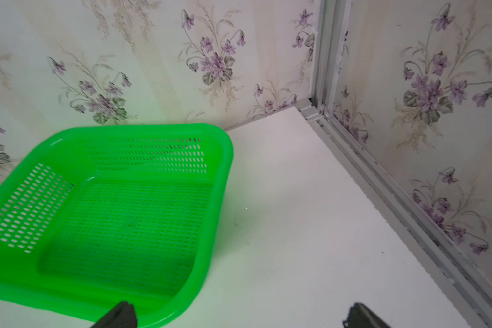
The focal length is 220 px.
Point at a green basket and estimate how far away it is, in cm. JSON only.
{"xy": [94, 229], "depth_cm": 39.1}
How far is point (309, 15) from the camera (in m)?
0.41
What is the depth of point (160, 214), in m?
0.38
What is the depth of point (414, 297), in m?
0.26
